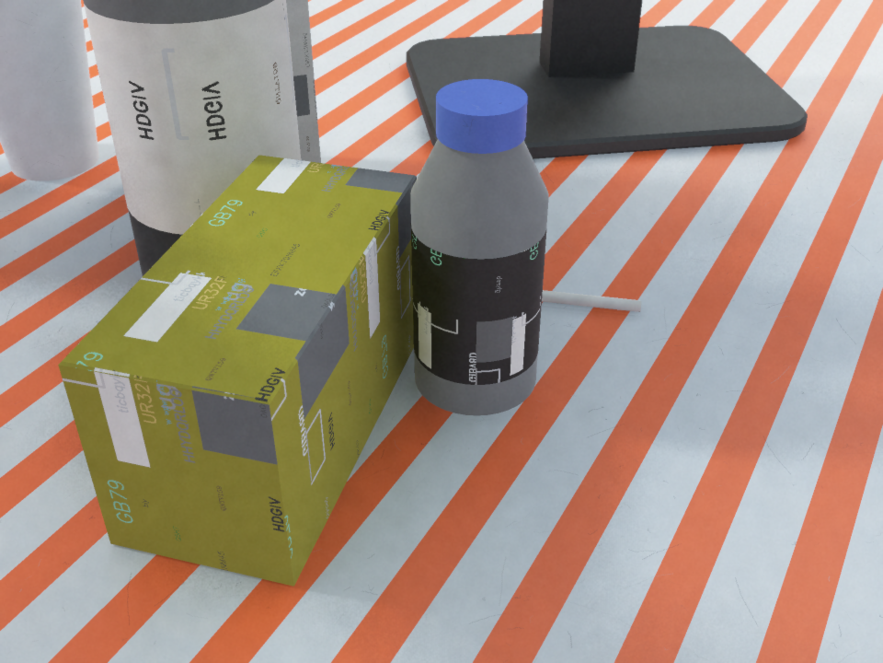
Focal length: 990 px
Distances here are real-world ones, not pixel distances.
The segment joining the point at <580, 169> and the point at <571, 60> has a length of 0.109 m.
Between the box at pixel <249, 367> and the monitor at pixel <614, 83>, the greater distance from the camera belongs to the monitor.
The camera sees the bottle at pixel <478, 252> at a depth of 0.332 m.
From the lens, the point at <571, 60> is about 0.610 m away.
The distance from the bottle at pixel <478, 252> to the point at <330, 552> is 0.110 m.
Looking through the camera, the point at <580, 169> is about 0.536 m away.
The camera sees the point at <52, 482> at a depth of 0.346 m.
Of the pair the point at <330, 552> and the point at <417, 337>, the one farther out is the point at <417, 337>.
